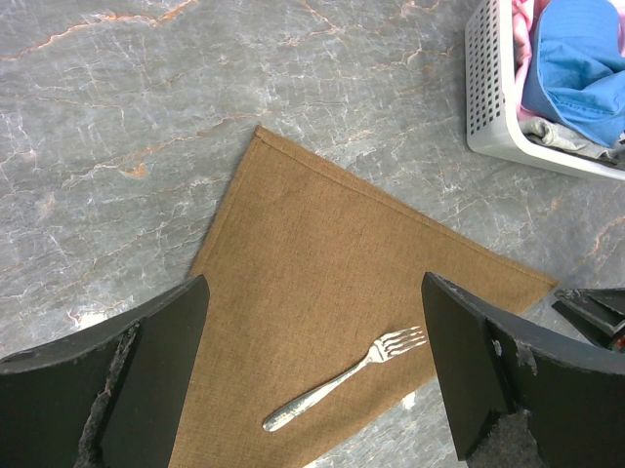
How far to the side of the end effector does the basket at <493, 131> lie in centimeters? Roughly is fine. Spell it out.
Right by twenty-one centimetres.
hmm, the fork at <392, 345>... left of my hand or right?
Right.
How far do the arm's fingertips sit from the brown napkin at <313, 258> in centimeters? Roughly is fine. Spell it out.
Twenty-six centimetres.
